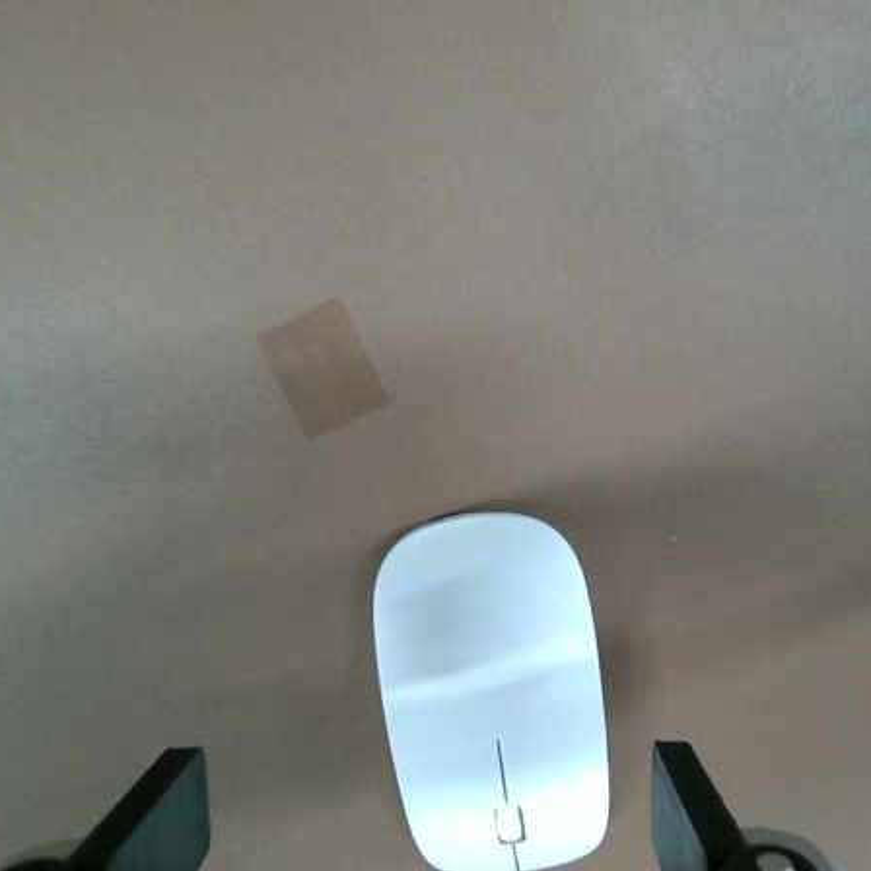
Compared with the jaws, is the mouse at pixel [481, 613] on the left or the right?
Right!
Determine the axial distance between the fingertips and the mouse at pixel [481, 613]. Answer in millimeters.
Approx. 41 mm.
Measure how far the mouse at pixel [481, 613] sits above or below the gripper's centerline in the wrist view. Answer in millimeters.
Roughly 21 mm up.
